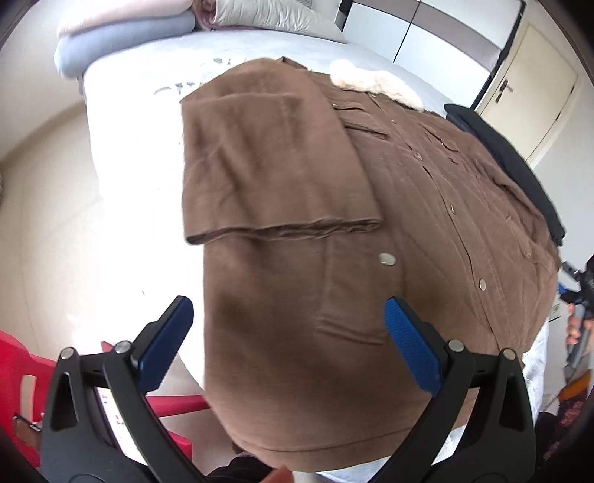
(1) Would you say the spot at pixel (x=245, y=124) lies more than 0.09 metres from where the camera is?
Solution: Yes.
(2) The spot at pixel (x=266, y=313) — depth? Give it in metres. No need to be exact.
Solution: 0.13 metres.
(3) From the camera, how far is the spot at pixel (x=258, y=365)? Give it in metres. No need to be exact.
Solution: 0.11 metres.
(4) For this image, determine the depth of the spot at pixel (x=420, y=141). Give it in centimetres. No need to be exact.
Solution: 29 centimetres.
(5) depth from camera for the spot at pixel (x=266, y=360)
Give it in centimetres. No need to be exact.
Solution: 11 centimetres.
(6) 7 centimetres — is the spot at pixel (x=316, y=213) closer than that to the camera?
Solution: No.
